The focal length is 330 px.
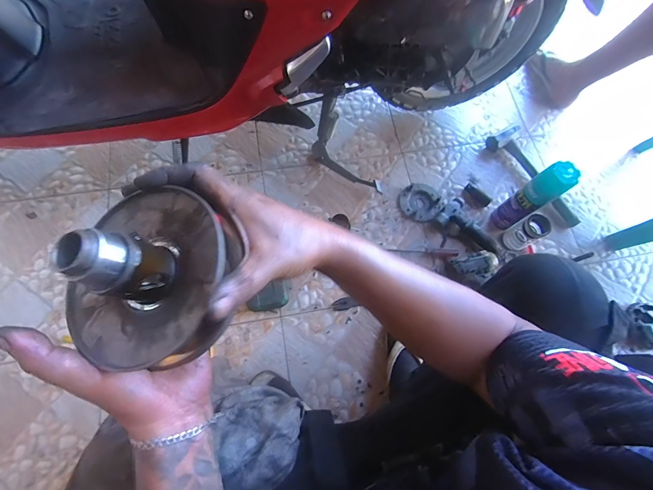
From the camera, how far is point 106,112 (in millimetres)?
610

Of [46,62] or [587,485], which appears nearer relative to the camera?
[587,485]

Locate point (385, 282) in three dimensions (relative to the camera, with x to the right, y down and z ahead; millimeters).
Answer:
(56, 35, 314)

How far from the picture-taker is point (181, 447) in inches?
10.08

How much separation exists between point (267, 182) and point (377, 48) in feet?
1.405

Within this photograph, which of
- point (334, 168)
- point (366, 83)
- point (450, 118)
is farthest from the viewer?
point (450, 118)

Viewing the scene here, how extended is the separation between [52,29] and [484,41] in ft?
2.753

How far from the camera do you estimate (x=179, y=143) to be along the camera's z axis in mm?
695

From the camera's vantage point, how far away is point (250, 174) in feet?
3.029

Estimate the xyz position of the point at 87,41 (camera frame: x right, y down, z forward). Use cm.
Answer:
(-46.8, -39.8, 65.6)

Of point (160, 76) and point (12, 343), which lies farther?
point (160, 76)

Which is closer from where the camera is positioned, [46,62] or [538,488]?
[538,488]

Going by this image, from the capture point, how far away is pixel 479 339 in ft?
1.047

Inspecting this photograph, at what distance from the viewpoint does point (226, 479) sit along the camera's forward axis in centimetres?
31.5

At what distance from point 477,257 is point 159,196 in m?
0.738

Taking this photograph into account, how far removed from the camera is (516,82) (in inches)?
44.94

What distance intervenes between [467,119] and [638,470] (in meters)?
1.064

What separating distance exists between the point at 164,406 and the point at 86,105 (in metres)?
0.612

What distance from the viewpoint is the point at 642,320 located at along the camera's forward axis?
31.82 inches

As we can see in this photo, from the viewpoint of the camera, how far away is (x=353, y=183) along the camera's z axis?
924mm

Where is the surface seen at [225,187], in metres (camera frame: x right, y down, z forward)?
(-0.080, -0.045, 0.265)

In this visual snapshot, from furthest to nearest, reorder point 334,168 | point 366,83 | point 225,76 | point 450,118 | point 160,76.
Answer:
point 450,118 > point 334,168 > point 366,83 > point 160,76 > point 225,76

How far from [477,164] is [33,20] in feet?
3.565
